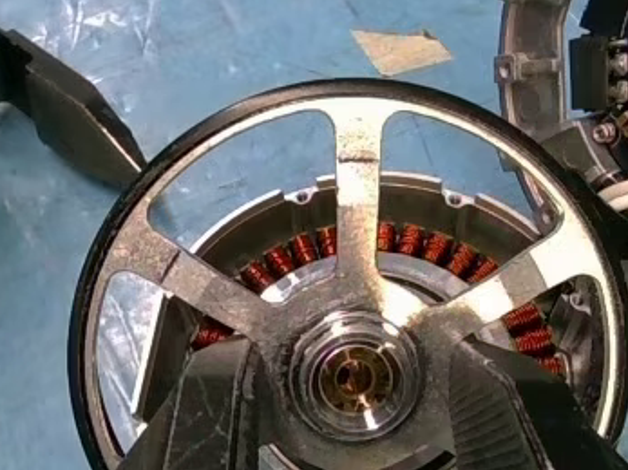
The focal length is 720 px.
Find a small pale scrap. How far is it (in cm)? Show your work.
Pixel: (395, 55)
Opposite edges: (365, 53), (450, 55)
Span in the image = √((450 - 365)² + (55 - 53)²) = 85 px
Actual span ≈ 2.8 cm
Distance = focal length · actual span / span in the image = 720 · 2.8 / 85 = 23.7 cm
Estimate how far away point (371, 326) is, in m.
0.10
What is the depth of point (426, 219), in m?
0.13
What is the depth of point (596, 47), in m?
0.13
